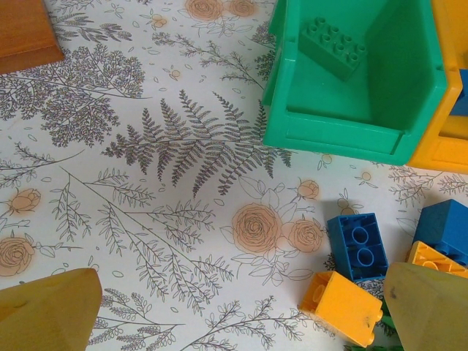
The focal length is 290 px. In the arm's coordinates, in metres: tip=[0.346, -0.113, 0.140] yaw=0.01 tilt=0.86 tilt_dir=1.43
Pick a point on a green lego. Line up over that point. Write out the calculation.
Green lego: at (330, 47)
Spot straight below the gripper: (212, 288)
Error right in the picture ≈ 0.110 m
Error up in the picture ≈ 0.219 m
Picture right, in the arm's axes = (cos(yaw), sin(yaw)) = (cos(0.01), sin(0.01)) = (1.000, 0.010)
Picture up, in the arm's axes = (-sin(yaw), cos(yaw)) = (-0.010, 1.000)
Move = error right × picture right + error up × picture up = 0.110 × (1.000, 0.010) + 0.219 × (-0.010, 1.000) = (0.108, 0.220) m
New position = tip + move = (0.346, -0.113) + (0.108, 0.220) = (0.454, 0.107) m
Distance to move = √(0.108² + 0.220²) = 0.245 m
Lined up already (within 0.02 m)? 0.245 ≥ 0.02, so no
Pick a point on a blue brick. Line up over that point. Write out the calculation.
Blue brick: at (358, 250)
Spot straight below the gripper: (212, 288)
Error right in the picture ≈ 0.106 m
Error up in the picture ≈ 0.025 m
Picture right, in the arm's axes = (cos(yaw), sin(yaw)) = (cos(0.01), sin(0.01)) = (1.000, 0.010)
Picture up, in the arm's axes = (-sin(yaw), cos(yaw)) = (-0.010, 1.000)
Move = error right × picture right + error up × picture up = 0.106 × (1.000, 0.010) + 0.025 × (-0.010, 1.000) = (0.106, 0.026) m
New position = tip + move = (0.346, -0.113) + (0.106, 0.026) = (0.452, -0.087) m
Distance to move = √(0.106² + 0.026²) = 0.109 m
Lined up already (within 0.02 m)? 0.109 ≥ 0.02, so no
